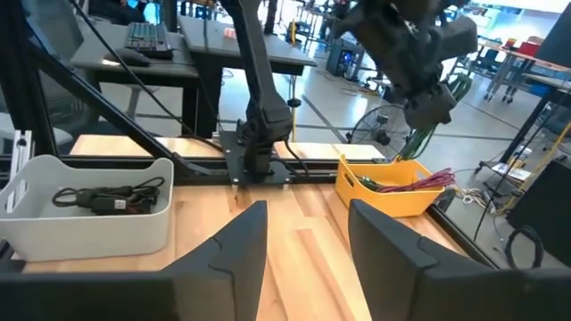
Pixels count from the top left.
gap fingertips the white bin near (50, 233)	0.372 m
